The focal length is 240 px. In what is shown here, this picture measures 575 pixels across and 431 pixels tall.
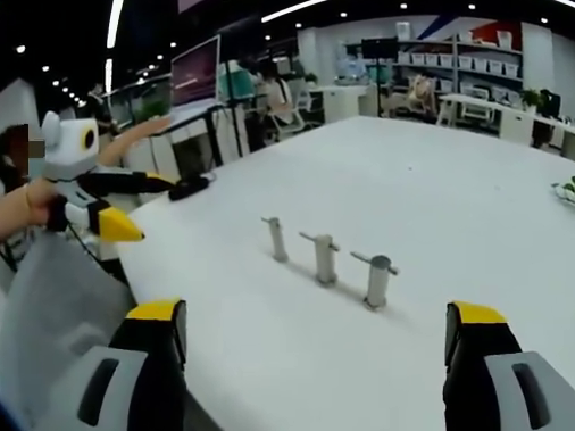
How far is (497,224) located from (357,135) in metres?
0.612

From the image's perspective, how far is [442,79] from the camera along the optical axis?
3555 millimetres

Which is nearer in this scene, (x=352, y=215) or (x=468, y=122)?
(x=352, y=215)

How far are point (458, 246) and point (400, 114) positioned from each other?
4.279 m

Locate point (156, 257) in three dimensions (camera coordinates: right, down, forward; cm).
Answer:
(-22.0, 7.2, 35.6)

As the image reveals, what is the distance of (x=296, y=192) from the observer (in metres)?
0.485

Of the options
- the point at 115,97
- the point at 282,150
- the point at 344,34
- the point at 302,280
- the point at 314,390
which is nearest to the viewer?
the point at 314,390

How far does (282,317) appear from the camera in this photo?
0.798 feet

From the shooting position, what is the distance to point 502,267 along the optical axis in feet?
0.722

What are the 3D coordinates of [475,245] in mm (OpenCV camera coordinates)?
(270, 49, 270)

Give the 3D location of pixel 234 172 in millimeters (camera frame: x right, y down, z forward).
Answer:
(-144, -115, 637)

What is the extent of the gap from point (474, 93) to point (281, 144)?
4.613m

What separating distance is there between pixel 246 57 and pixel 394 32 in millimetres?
4412

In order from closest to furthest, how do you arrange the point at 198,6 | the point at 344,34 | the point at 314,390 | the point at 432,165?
the point at 314,390 → the point at 432,165 → the point at 198,6 → the point at 344,34

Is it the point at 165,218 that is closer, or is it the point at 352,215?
the point at 352,215

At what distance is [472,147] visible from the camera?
611 millimetres

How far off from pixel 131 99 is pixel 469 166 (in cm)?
572.1

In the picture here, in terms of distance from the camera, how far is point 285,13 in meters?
3.947

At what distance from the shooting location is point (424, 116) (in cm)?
340.3

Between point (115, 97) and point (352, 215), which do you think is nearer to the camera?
point (352, 215)

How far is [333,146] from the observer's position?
0.722 meters

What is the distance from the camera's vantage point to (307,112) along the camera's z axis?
3.734 metres

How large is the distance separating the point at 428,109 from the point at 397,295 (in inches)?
169.33
